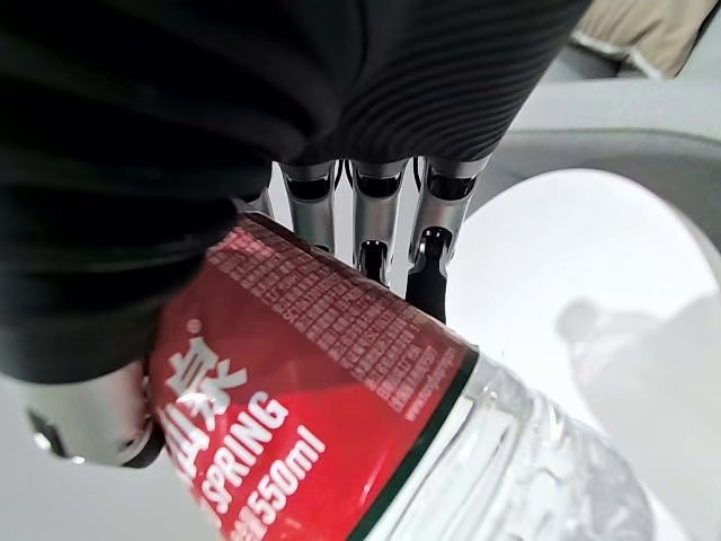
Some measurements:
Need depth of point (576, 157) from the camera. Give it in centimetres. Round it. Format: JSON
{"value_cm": 39}
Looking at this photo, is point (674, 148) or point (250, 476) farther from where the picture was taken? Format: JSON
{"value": "point (674, 148)"}
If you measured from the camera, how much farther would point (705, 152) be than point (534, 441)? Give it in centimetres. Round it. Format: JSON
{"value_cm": 21}
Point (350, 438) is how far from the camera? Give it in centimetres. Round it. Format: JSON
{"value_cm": 6}
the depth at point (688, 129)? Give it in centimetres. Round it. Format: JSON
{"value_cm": 28}
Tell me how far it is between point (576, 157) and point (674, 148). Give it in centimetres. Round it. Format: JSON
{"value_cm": 10}
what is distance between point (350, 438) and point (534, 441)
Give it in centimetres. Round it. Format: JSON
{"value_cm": 4}
